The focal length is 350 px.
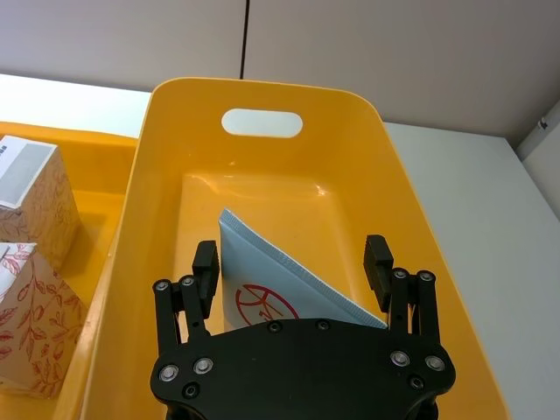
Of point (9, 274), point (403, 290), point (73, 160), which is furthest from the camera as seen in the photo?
point (73, 160)

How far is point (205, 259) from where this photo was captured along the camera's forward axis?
162mm

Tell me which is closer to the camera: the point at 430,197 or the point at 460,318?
the point at 460,318

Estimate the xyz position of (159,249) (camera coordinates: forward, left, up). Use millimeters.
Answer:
(273, 97, -32)

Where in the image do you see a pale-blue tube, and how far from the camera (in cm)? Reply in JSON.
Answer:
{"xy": [272, 283], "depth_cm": 15.8}

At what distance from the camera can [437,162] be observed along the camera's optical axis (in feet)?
1.45

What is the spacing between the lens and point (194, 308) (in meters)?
0.14

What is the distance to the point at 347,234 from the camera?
1.147 ft

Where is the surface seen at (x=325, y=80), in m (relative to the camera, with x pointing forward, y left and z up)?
(0.445, -0.056, 0.166)

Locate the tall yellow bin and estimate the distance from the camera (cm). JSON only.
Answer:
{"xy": [367, 131], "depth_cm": 32.4}

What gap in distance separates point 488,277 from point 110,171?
1.255 ft

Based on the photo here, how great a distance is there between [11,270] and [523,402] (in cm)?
37.2

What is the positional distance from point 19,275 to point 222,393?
0.478 ft

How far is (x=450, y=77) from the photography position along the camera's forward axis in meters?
0.44

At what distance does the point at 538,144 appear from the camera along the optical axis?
470mm

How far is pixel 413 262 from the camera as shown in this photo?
25.1 centimetres

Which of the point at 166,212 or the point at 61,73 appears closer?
the point at 166,212

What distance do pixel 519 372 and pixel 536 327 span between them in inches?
2.16

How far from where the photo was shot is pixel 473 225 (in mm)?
386
